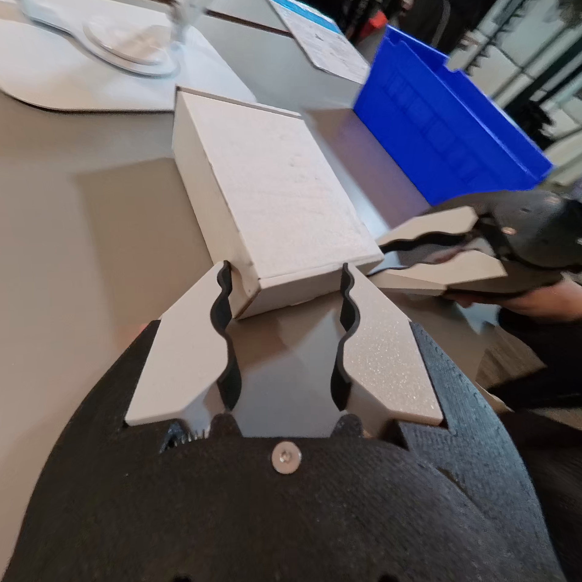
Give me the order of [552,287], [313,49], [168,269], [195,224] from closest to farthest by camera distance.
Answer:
[168,269]
[195,224]
[552,287]
[313,49]

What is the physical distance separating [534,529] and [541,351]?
34.0cm

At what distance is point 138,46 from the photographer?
9.26 inches

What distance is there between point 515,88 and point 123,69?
16.620 feet

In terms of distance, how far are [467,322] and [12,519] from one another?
0.363 meters

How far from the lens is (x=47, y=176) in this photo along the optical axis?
0.510 ft

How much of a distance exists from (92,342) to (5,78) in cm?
20.4

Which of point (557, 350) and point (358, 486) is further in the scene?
point (557, 350)

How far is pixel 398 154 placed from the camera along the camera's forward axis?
15.31 inches

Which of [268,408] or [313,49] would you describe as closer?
[268,408]

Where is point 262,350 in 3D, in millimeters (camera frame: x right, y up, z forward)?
(-19, -40, 165)

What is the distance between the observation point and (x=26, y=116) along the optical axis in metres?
0.167

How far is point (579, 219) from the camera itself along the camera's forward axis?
0.178 m

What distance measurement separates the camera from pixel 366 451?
0.051 metres

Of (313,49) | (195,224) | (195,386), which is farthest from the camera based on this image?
(313,49)

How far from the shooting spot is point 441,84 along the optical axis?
312 mm

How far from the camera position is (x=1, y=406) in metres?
0.104

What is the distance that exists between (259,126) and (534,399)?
593mm

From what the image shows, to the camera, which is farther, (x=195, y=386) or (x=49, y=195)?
(x=49, y=195)

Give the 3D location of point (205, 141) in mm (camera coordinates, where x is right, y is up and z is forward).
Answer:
(-54, 93, 152)

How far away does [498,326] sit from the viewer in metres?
1.691

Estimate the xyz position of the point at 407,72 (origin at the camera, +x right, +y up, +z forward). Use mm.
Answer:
(158, 299, 337)

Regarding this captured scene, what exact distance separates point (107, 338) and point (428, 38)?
76.99 inches
